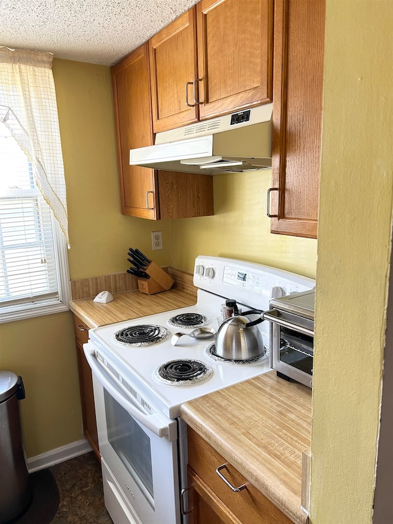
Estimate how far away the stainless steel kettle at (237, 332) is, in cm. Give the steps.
Edge pixels: (244, 312), (244, 361)
Physical size ~ 18.5 cm
Apparent size = 361 - 312 = 49 px
Focal length ~ 390 px
Distance from the camera = focal length * physical size / apparent size = 390 * 18.5 / 49 = 147.2 cm
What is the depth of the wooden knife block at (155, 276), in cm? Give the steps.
Edge pixels: (162, 268), (141, 293)
Physical size ~ 19.8 cm
Apparent size = sqrt((162 - 141)**2 + (293 - 268)**2) = 33 px
Distance from the camera = focal length * physical size / apparent size = 390 * 19.8 / 33 = 234.0 cm
